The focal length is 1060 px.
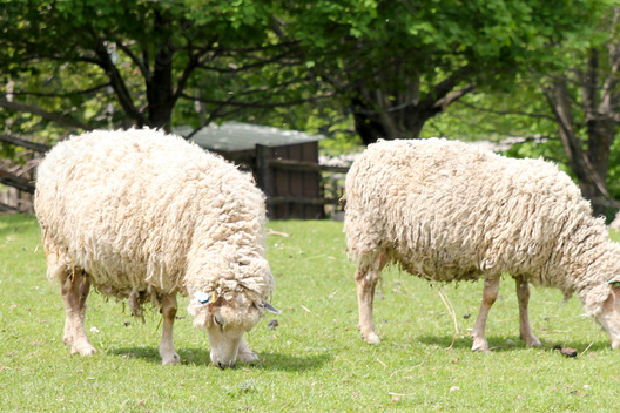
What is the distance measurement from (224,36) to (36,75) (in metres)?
5.45

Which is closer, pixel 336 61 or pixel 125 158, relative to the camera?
pixel 125 158

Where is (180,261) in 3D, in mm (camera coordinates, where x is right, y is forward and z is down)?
(-993, 8039, 418)

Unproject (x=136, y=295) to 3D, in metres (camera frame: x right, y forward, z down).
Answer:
(-1.40, 8.49, 0.72)

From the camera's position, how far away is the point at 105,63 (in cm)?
2286

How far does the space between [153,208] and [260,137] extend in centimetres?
2433

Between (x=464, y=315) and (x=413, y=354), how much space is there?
2492 millimetres

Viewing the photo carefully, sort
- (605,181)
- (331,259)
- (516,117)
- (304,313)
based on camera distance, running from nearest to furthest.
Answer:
1. (304,313)
2. (331,259)
3. (605,181)
4. (516,117)

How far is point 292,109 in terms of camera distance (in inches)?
1368

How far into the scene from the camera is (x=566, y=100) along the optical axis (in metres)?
29.8

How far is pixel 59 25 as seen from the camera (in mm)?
21113

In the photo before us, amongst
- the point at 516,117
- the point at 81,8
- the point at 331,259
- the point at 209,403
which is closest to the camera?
the point at 209,403

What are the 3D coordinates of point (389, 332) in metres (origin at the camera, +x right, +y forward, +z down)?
(0.76, 10.16, 1.22)

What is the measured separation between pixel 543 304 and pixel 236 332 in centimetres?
541

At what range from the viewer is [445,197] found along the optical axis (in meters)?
9.45

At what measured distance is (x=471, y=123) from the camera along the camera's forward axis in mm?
38836

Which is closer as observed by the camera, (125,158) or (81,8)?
(125,158)

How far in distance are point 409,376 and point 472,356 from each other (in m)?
1.04

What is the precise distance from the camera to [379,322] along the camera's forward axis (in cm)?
1076

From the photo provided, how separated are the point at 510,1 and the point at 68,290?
15826mm

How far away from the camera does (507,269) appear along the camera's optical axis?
370 inches

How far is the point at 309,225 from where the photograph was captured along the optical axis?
20.0m

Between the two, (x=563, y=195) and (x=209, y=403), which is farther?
(x=563, y=195)
